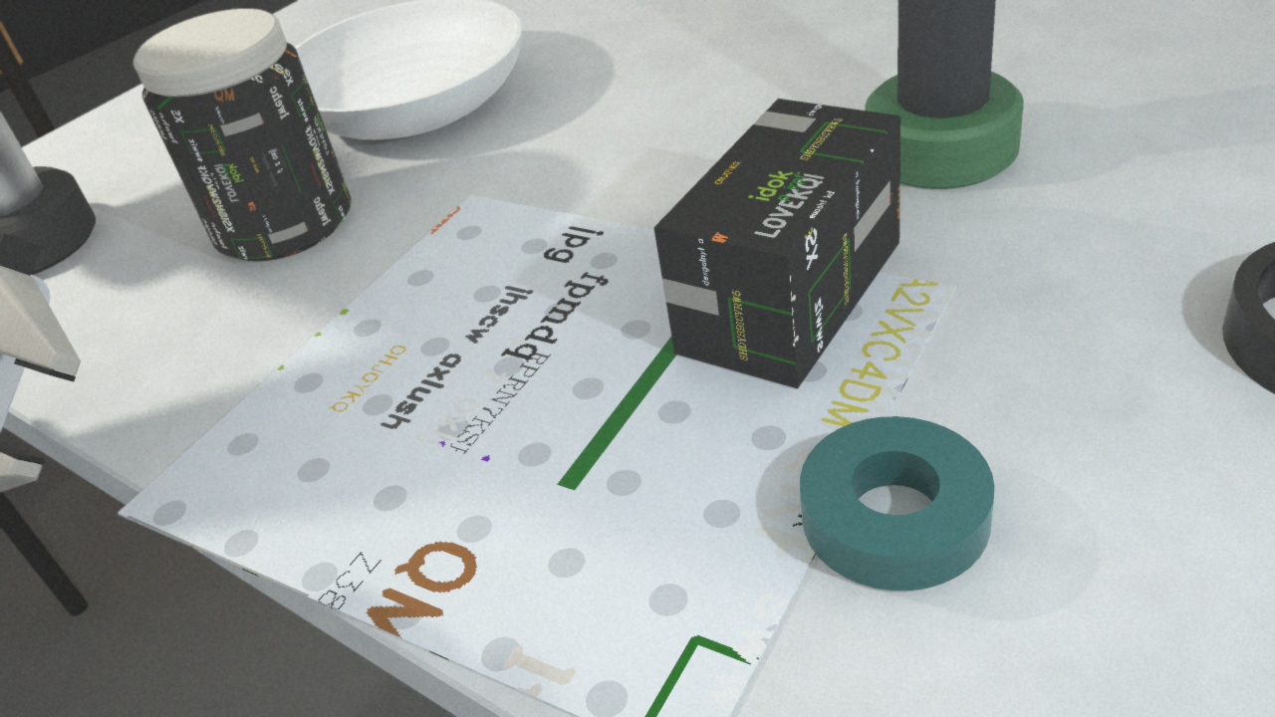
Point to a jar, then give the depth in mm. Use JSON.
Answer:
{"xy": [244, 133], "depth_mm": 570}

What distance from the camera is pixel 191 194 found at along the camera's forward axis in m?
0.604

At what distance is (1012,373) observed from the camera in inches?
18.28

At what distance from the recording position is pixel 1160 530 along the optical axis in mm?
392

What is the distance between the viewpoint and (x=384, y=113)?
661mm

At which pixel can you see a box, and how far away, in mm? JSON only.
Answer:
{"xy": [782, 239], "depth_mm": 437}

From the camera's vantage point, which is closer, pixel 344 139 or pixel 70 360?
pixel 70 360

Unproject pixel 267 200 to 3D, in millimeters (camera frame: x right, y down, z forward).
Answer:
(-203, -87, 596)

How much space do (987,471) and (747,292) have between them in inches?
4.76

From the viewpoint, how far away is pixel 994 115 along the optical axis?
56.1cm

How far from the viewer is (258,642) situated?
58.44 inches

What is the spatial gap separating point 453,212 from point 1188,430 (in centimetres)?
40.1

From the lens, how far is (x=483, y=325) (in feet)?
1.787

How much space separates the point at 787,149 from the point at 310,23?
568 millimetres

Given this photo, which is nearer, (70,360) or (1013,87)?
(70,360)

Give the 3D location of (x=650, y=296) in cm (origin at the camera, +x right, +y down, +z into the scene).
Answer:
(0.7, -3.1, 54.2)

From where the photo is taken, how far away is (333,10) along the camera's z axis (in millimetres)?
920

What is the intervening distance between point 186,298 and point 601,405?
0.272 meters

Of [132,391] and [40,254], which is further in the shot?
[40,254]
